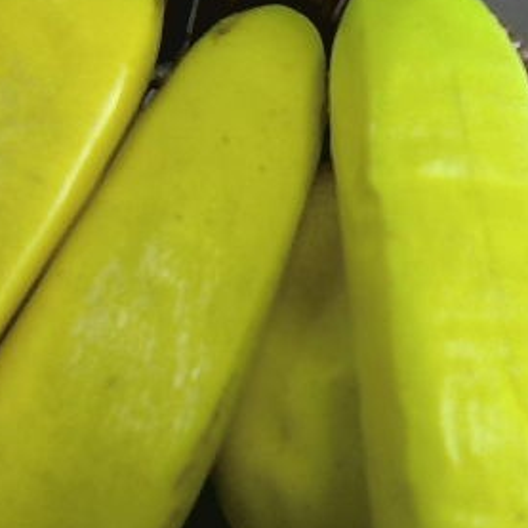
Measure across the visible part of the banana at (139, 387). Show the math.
Real size ≈ 3.5 cm
Edge pixels: (13, 331), (223, 425)
Size in the image = √((223 − 13)² + (425 − 331)²) = 230 px
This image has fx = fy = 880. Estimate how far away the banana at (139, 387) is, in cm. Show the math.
Distance from the camera = focal length × real size ÷ size in the image = 880 × 3.5 ÷ 230 = 13.4 cm
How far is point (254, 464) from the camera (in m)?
0.154
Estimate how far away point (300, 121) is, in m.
0.153
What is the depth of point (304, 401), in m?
0.153
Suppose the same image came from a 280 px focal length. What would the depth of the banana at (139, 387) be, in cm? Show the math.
Distance from the camera = focal length × real size ÷ size in the image = 280 × 3.5 ÷ 230 = 4.3 cm
